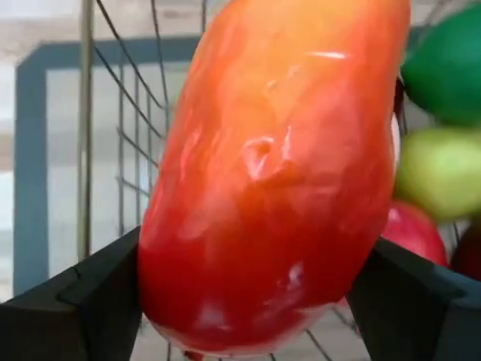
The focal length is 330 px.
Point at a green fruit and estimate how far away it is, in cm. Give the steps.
Pixel: (454, 166)
Edges: (453, 127), (453, 220)
Size in pixels = 220 - 127 = 93 px
True size ~ 5.8 cm
Distance = focal length * true size / size in pixels = 330 * 5.8 / 93 = 20.6 cm
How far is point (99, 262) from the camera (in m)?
0.08
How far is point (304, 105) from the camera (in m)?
0.06
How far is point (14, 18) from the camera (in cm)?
27.1
